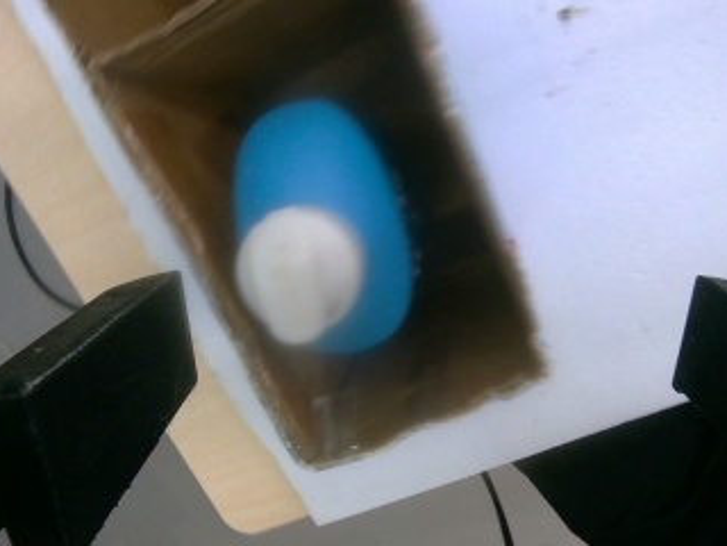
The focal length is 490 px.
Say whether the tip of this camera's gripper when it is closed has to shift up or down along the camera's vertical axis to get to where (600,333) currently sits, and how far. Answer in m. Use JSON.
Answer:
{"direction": "down", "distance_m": 0.032}

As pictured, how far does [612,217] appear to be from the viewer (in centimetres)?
29.7

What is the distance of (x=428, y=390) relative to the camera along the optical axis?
188mm

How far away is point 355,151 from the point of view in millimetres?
151

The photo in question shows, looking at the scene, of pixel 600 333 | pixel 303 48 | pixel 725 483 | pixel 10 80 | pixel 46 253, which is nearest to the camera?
pixel 303 48

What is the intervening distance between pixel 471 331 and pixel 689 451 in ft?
1.146

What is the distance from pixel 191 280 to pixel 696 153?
0.334m

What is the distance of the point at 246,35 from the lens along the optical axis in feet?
0.584

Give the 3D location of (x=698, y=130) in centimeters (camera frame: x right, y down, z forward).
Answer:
(19.5, -8.3, 27.7)

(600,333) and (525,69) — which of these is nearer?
(525,69)

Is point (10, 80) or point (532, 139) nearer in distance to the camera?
point (532, 139)

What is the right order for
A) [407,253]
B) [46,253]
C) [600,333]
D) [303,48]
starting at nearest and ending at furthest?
1. [407,253]
2. [303,48]
3. [600,333]
4. [46,253]

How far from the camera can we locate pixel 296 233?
0.399 feet

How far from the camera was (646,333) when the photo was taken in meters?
0.311

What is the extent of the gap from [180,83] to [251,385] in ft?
0.775

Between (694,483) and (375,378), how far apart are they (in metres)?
0.383

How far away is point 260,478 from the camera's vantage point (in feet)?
1.319

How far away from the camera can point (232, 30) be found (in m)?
0.168

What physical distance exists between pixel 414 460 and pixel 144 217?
10.17 inches

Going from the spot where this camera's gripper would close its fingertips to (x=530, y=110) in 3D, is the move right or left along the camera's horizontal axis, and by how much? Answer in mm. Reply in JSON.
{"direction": "right", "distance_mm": 85}

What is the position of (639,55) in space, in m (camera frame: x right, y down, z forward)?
(0.157, -0.124, 0.273)

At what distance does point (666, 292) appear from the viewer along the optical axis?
30.3 cm

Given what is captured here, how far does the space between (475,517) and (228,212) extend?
1.183 meters

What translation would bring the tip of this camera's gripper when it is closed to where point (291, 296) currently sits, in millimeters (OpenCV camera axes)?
(-32, -2, 7)

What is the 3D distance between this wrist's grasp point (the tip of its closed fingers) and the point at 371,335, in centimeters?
4.3

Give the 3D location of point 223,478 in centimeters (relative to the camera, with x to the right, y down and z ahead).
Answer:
(-11.4, 16.9, 40.8)
